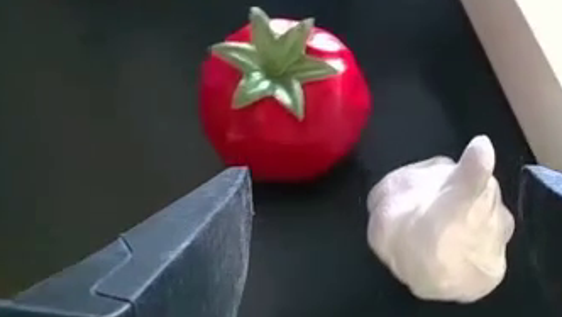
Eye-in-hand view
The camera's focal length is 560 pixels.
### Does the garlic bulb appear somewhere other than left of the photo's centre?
yes

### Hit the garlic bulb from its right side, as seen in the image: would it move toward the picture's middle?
yes

